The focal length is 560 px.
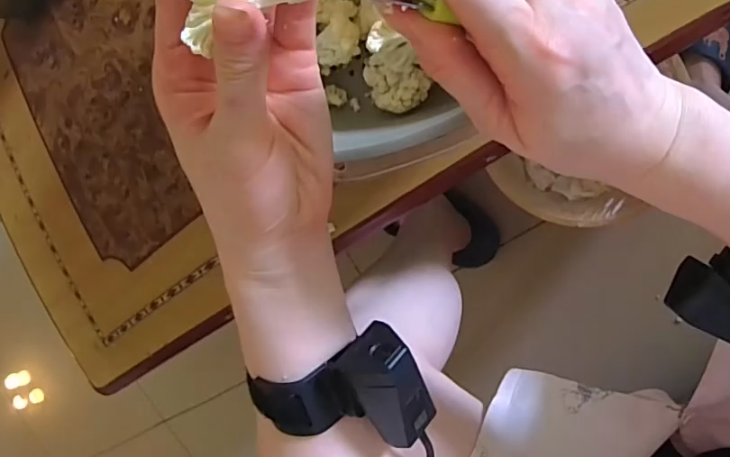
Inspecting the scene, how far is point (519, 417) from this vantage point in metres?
0.41

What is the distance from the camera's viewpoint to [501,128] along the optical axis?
20.0 centimetres

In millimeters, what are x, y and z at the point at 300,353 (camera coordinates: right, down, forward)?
(-33, 61, 268)

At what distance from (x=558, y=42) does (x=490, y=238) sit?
2.047 ft

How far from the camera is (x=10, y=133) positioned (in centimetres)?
53.9

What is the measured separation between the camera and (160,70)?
0.21m

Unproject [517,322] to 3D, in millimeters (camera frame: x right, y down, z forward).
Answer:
(220, 138, 776)

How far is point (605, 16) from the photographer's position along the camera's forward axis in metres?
0.17

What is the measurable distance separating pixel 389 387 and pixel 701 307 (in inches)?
6.15

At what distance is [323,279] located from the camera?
269 mm

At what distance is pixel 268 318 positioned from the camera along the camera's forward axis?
26.0 cm

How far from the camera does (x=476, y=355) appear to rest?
32.94 inches

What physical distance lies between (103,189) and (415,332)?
331 mm

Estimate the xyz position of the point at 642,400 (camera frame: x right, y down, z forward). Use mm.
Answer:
(223, 144, 397)

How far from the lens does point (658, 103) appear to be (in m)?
0.20
